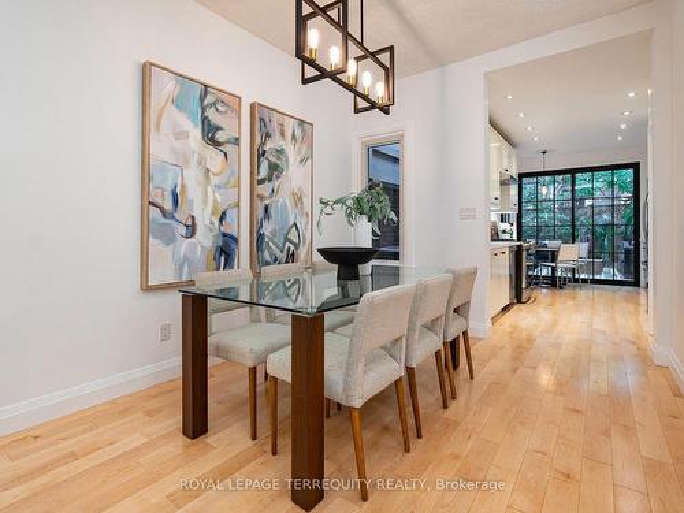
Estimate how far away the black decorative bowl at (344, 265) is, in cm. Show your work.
Opposite edges: (317, 250), (377, 251)
Physical span: about 39.1 cm
Span in pixels = sqrt((377 - 317)^2 + (251 - 250)^2) = 60 px
Focal length: about 370 px
Distance = focal length * physical span / span in pixels = 370 * 39.1 / 60 = 241.1 cm
